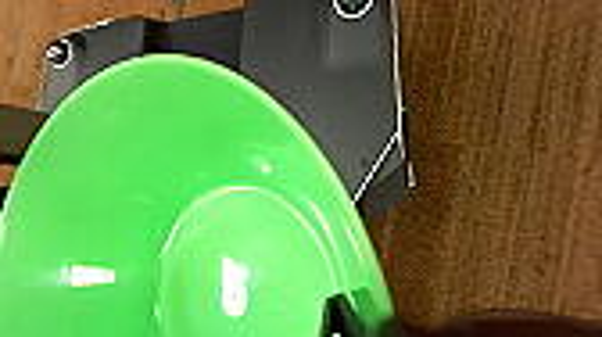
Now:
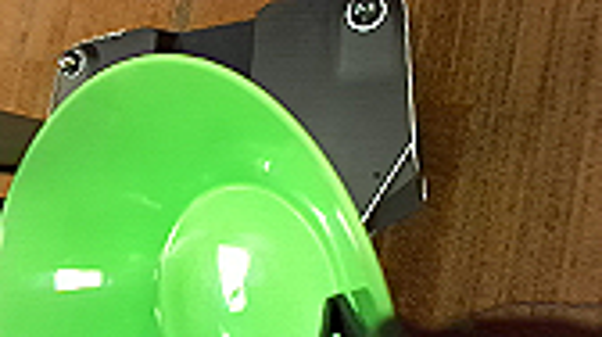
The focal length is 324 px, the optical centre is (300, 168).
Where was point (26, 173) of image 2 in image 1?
moved
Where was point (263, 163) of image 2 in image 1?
moved
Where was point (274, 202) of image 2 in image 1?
moved
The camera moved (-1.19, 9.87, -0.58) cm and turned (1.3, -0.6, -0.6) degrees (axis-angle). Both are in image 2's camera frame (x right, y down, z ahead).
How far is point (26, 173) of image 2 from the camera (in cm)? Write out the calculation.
Match in image 1: it moved, so can't triangulate
Estimated depth ≈ 16.3 cm
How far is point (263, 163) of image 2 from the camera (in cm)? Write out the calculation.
Match in image 1: it moved, so can't triangulate
Estimated depth ≈ 16.1 cm
